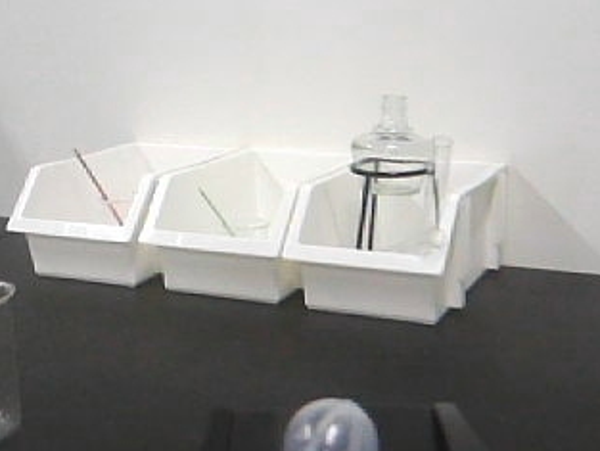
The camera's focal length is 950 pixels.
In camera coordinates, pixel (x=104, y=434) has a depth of six hundred sixty-four millimetres.
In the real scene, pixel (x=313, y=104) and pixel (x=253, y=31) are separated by one hundred nine millimetres, point to point.
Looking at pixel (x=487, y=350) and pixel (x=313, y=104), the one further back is pixel (x=313, y=104).
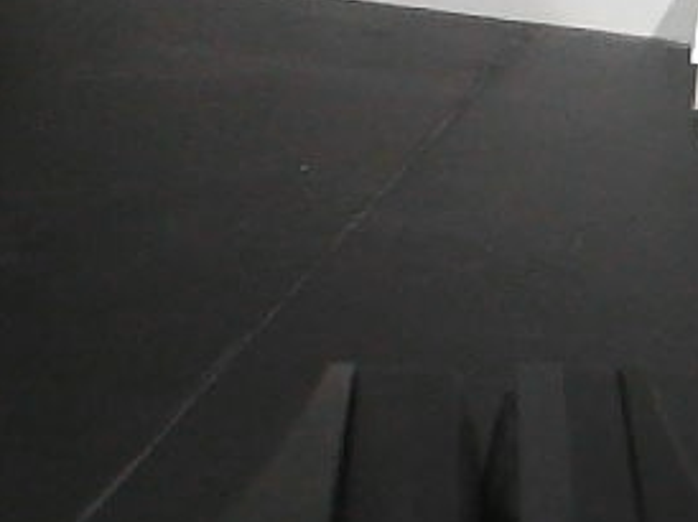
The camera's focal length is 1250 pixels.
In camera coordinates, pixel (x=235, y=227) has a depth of six hundred eight millimetres.
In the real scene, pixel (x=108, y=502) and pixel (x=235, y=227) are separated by two hundred seven millimetres, point to point.
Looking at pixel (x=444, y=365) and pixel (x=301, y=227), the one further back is pixel (x=301, y=227).
